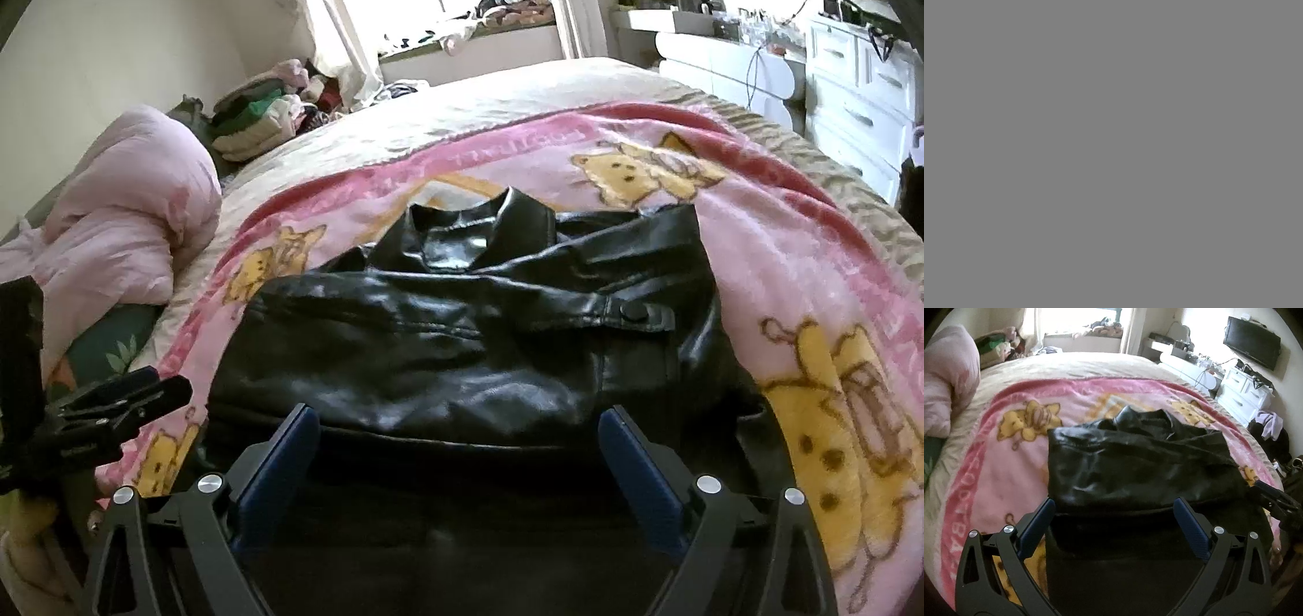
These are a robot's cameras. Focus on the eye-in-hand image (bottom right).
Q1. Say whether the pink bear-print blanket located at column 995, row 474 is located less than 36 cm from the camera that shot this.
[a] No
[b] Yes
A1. b

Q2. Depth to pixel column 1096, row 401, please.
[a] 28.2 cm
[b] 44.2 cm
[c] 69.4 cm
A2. b

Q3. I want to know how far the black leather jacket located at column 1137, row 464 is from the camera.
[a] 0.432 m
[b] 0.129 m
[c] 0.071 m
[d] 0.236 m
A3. d

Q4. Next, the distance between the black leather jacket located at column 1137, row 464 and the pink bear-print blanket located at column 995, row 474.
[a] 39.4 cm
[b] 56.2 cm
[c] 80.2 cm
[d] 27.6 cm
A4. d

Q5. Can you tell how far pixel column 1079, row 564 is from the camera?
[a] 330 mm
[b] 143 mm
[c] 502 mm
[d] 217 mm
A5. b

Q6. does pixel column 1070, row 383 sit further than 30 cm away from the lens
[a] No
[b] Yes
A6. b

